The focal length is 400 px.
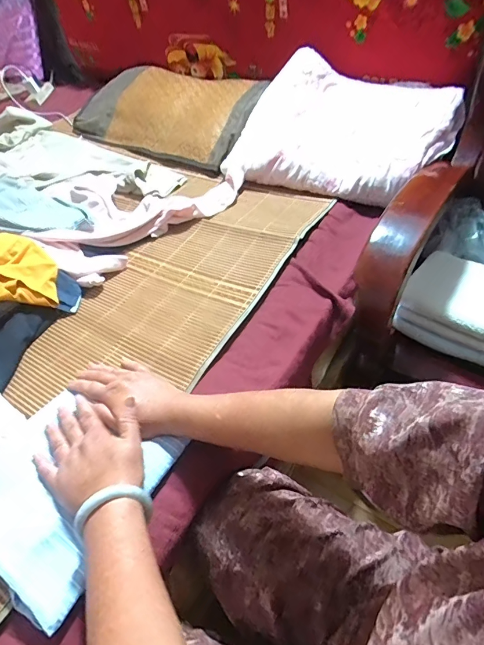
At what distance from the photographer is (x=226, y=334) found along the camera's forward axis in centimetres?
62.5

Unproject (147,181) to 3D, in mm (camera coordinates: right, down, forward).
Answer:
(-238, -353, 1006)

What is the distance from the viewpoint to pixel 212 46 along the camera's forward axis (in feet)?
3.78

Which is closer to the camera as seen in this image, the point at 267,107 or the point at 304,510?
the point at 304,510

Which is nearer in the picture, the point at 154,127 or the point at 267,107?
the point at 267,107

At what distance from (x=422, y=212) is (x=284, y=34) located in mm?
626

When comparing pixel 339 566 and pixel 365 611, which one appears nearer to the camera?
pixel 365 611

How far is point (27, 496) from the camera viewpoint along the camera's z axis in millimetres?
456

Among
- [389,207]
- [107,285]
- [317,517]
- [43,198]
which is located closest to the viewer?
[317,517]

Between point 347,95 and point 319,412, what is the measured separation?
2.810 ft

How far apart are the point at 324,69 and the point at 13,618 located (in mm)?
1151

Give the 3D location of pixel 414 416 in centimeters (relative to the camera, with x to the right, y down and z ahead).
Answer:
(13.3, 7.2, 30.8)

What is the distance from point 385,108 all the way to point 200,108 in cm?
46.9

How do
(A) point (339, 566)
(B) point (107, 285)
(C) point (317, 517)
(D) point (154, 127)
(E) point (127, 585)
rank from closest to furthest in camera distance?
(E) point (127, 585) → (A) point (339, 566) → (C) point (317, 517) → (B) point (107, 285) → (D) point (154, 127)

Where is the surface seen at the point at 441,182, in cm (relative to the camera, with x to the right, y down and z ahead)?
(37.5, -26.3, 75.3)

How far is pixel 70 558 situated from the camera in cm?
41.3

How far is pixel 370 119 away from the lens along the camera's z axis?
0.86 meters

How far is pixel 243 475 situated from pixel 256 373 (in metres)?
0.14

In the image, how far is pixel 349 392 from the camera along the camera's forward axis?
0.37 meters

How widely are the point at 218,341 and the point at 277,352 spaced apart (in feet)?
0.30

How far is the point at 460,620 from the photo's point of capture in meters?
0.24

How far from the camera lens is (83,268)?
740 mm

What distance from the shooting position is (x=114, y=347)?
642 millimetres
